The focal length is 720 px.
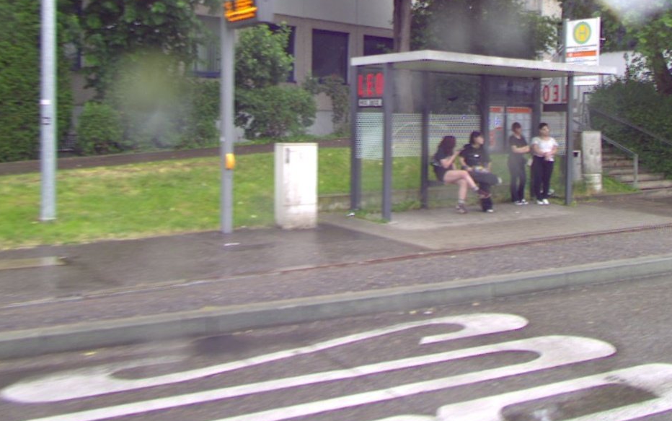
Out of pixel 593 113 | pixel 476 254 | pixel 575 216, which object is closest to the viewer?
pixel 476 254

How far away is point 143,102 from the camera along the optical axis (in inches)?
594

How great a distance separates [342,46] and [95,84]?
12.2 metres

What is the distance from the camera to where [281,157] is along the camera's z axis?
32.7 ft

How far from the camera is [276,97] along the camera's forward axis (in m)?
17.2

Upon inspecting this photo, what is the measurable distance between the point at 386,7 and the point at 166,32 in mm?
12271

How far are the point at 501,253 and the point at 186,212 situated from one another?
4.56 meters

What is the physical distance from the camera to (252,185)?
39.3 ft

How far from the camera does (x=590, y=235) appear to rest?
1006 centimetres

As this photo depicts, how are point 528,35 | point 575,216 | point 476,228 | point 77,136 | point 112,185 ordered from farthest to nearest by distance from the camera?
point 528,35
point 77,136
point 575,216
point 112,185
point 476,228

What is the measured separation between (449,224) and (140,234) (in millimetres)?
4423

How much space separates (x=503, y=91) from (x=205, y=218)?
6.48 m

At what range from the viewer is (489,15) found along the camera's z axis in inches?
884

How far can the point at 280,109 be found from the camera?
17.3 metres

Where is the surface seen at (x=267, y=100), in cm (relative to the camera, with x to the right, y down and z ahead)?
(-163, -257, 1710)

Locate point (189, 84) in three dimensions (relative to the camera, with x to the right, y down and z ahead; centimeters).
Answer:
(-342, -284, 1655)

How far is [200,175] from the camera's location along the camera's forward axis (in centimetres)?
1198

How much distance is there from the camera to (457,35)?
22.7m

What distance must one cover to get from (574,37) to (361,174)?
19.3 feet

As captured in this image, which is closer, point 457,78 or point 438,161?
point 438,161

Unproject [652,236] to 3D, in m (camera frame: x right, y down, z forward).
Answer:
(4.26, 0.33, 9.70)

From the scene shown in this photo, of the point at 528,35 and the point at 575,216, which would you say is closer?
the point at 575,216

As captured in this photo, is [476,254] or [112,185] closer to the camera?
[476,254]
